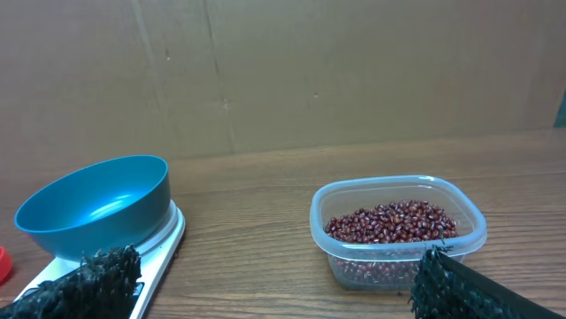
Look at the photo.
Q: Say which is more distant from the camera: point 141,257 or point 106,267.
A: point 141,257
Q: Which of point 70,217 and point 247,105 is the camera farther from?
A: point 247,105
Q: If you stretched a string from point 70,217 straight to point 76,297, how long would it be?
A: 0.398 m
